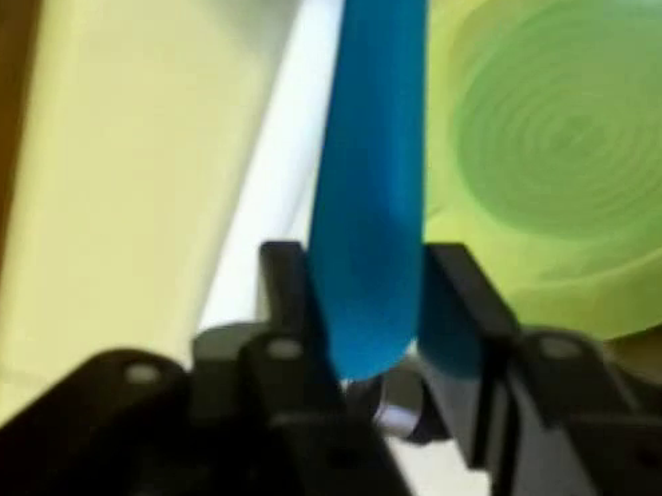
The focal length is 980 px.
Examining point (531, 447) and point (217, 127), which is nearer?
point (531, 447)

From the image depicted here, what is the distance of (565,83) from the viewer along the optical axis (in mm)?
382

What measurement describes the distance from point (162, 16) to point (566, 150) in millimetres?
226

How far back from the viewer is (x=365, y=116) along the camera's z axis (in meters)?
0.162

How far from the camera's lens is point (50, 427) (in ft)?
0.350

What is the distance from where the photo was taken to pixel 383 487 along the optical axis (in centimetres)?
9.6

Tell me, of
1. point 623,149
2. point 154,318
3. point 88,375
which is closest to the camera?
point 88,375

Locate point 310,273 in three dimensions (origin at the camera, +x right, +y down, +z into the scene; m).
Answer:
(-0.004, 0.004, 0.157)

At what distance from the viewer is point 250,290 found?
279 mm

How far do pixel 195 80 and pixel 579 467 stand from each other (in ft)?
0.478

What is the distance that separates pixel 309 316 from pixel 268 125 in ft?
0.352

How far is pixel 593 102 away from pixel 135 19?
8.90 inches

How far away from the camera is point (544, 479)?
4.58 inches

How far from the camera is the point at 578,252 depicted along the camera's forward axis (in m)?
0.424

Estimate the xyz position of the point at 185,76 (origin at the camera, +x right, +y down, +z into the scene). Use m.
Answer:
(-0.034, -0.039, 0.222)

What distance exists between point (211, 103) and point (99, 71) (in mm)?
27

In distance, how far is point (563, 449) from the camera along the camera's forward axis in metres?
0.107

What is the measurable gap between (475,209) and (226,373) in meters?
0.286

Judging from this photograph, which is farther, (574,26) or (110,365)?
(574,26)

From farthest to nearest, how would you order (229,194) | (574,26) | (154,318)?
(574,26) → (154,318) → (229,194)

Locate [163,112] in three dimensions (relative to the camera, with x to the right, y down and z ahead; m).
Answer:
(-0.039, -0.032, 0.227)

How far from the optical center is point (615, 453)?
105mm
